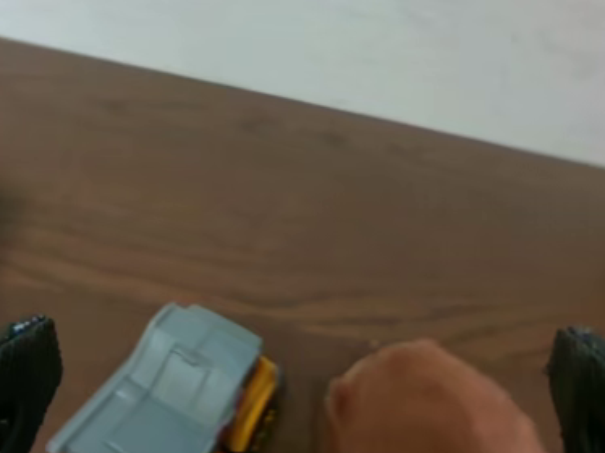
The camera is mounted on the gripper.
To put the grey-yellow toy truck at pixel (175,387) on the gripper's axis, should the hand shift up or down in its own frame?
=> down
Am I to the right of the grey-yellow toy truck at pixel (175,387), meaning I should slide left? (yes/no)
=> yes
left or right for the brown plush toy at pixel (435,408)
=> right
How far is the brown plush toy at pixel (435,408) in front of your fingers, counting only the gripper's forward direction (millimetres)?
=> 76 millimetres
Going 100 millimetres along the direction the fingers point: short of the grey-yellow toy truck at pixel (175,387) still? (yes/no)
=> no
